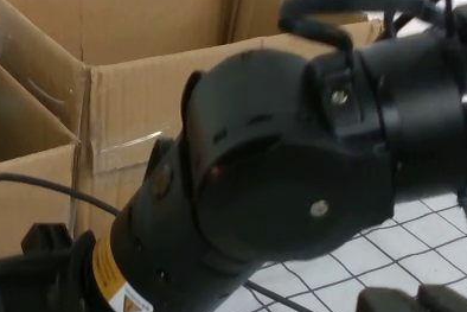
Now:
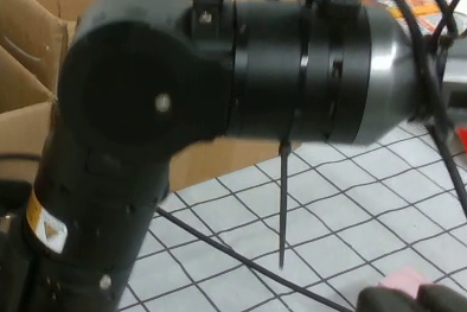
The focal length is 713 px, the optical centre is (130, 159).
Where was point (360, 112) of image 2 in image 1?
moved
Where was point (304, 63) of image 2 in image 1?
moved
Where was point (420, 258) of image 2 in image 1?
hidden
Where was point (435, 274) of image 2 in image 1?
out of view
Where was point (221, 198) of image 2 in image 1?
hidden
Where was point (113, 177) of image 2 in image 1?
moved
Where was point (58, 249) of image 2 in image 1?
moved
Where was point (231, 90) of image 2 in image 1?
moved
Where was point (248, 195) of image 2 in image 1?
hidden
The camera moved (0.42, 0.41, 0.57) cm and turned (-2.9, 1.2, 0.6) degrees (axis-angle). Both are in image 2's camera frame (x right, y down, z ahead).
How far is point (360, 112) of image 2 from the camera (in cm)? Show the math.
Match in image 1: it moved, so can't triangulate
Depth by eye ≈ 26.2 cm
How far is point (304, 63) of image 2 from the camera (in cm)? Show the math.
Match in image 1: it moved, so can't triangulate
Depth by eye ≈ 26.0 cm
